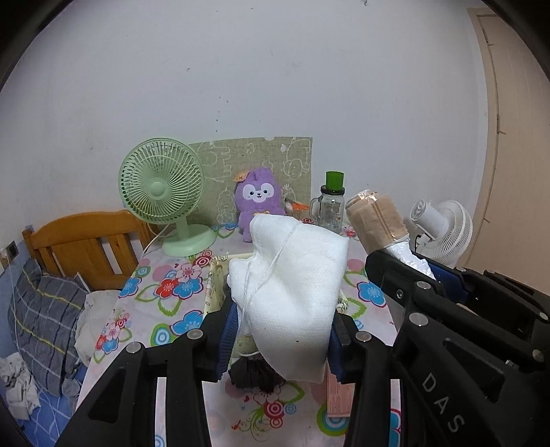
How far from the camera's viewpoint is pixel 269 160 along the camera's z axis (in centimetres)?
64.7

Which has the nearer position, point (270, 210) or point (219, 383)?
point (219, 383)

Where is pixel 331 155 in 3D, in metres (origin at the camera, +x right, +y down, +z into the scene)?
(0.184, -0.288, 0.662)

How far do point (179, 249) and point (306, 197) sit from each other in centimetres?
45.2

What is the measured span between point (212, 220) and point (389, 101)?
788mm

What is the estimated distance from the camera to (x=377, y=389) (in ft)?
0.144

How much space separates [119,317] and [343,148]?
806 mm

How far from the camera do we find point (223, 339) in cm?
7.5

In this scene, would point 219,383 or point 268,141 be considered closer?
point 219,383

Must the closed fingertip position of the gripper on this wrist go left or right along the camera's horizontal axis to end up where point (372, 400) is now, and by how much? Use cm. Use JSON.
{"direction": "right", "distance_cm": 2.6}

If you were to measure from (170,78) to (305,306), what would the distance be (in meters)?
0.728

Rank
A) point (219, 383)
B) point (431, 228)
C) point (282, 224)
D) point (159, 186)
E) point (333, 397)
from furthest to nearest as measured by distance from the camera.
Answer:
point (431, 228)
point (159, 186)
point (219, 383)
point (333, 397)
point (282, 224)

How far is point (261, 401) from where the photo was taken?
0.232 meters

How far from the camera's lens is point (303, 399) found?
0.234 metres

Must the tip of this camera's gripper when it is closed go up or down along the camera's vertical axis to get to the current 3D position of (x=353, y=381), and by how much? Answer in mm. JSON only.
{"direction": "down", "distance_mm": 17}

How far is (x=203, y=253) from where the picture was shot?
562 mm

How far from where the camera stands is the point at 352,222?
127 mm

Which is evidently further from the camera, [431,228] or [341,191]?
[431,228]

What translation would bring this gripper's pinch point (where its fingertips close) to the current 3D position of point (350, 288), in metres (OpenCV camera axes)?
(0.158, 0.069, 0.300)

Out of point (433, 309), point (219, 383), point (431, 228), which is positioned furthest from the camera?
point (431, 228)

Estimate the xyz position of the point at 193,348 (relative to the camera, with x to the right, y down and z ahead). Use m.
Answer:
(-0.030, 0.039, 0.066)

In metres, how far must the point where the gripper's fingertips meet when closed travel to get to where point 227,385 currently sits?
0.228

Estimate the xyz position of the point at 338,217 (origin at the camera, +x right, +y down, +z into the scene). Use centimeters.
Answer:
(18.1, -6.9, 61.0)

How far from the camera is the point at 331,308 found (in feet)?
0.287

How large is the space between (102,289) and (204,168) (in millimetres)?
756

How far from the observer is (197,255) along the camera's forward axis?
1.823 ft

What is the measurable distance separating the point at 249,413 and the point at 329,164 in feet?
2.335
